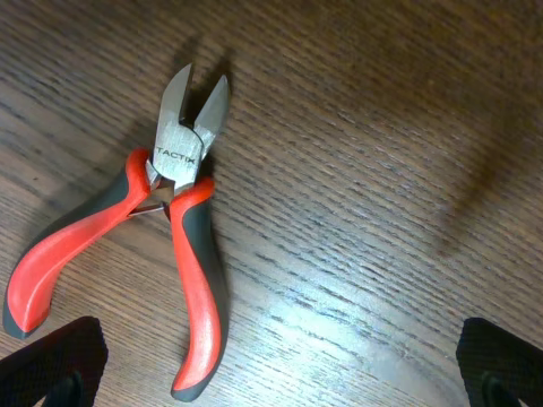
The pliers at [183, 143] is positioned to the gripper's left.
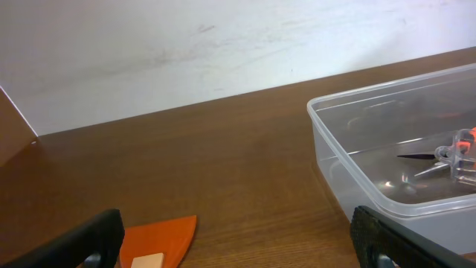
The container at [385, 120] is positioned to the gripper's right.
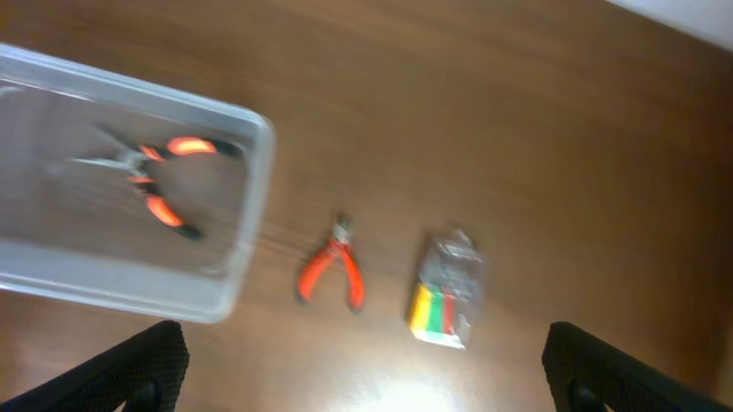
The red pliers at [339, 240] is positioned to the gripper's left.
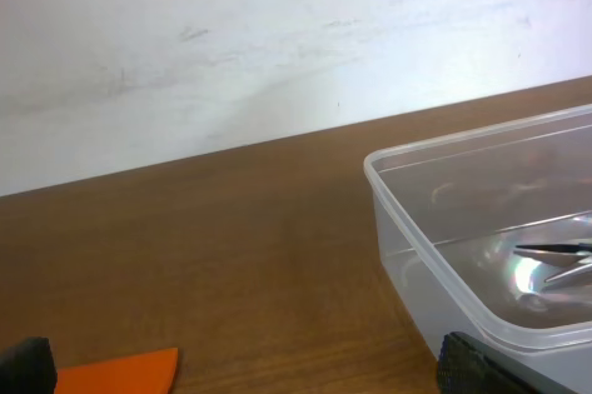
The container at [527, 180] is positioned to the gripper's right.
